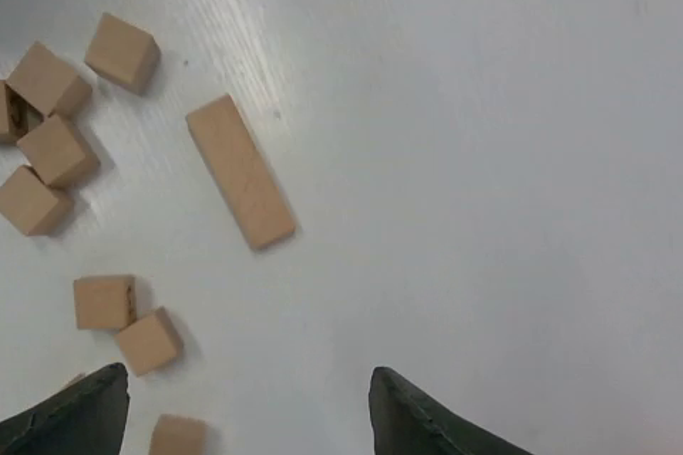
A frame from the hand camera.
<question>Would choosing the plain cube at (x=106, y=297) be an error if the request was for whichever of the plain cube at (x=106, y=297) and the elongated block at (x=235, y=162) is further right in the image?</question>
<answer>yes</answer>
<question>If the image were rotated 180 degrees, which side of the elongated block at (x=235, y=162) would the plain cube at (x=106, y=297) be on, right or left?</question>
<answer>right</answer>
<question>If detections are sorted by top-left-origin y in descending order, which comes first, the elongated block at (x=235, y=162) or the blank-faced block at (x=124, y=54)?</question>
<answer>the elongated block</answer>
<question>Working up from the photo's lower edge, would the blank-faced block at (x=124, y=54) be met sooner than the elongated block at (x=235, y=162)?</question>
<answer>no</answer>
